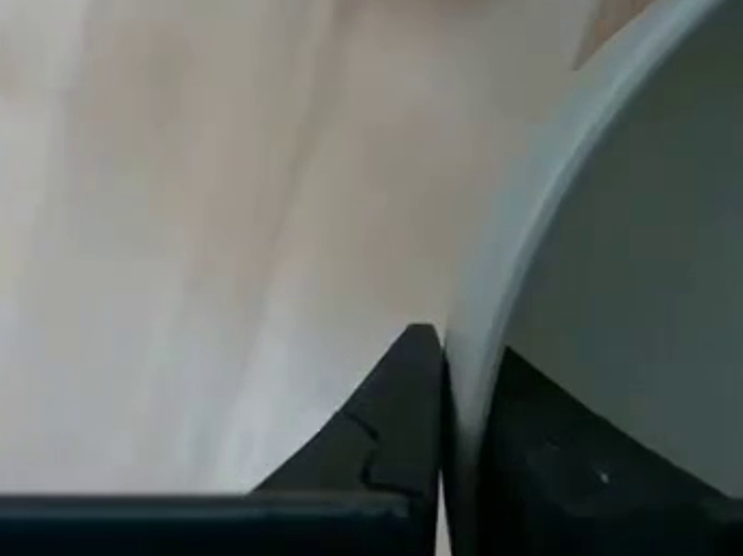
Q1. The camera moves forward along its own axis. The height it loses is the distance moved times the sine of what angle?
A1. 78°

